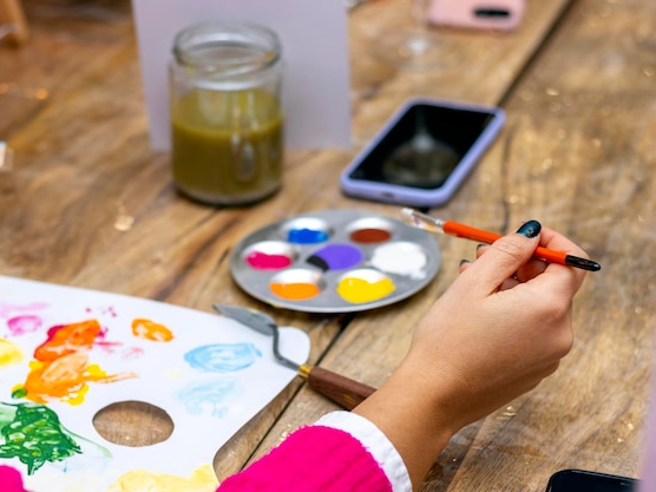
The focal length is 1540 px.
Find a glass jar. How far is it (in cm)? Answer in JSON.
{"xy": [225, 112], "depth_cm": 109.7}
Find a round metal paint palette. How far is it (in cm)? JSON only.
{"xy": [334, 262], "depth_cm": 103.3}
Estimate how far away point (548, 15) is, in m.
1.432
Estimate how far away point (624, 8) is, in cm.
146.1
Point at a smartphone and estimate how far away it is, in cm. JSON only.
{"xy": [422, 152], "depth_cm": 118.1}
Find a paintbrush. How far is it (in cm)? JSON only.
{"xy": [490, 238], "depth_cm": 91.9}
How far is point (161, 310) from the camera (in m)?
1.001
